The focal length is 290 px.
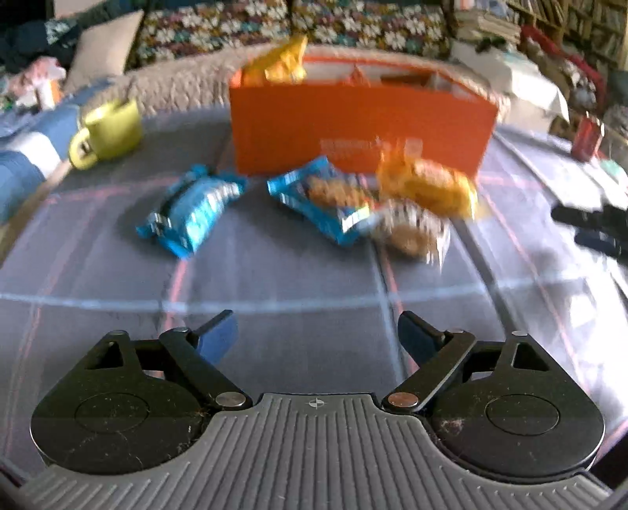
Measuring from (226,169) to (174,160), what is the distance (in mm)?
83

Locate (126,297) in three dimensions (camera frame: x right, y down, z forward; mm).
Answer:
(-150, 40, 188)

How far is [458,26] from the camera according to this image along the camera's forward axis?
41.22 inches

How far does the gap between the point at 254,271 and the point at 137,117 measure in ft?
1.092

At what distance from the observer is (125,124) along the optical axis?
1.053 feet

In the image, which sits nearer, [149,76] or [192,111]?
[192,111]

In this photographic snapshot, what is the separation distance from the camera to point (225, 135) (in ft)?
1.229

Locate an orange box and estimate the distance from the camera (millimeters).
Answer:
(361,129), 269 millimeters

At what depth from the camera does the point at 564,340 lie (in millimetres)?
171

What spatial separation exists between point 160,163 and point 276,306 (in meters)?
0.263

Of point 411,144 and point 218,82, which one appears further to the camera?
point 218,82

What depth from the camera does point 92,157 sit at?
0.320 metres

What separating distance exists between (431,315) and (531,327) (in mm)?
91

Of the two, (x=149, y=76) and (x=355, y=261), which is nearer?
(x=355, y=261)

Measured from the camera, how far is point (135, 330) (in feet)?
0.560

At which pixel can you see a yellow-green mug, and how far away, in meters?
(108, 131), 0.306 meters

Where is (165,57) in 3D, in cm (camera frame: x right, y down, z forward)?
(-66.8, -81.2, 93.4)

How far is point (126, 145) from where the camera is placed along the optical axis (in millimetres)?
339

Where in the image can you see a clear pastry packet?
(412, 231)

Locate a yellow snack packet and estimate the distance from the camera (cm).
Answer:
[280, 62], 27.8 cm

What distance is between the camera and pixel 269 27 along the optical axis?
100.4cm
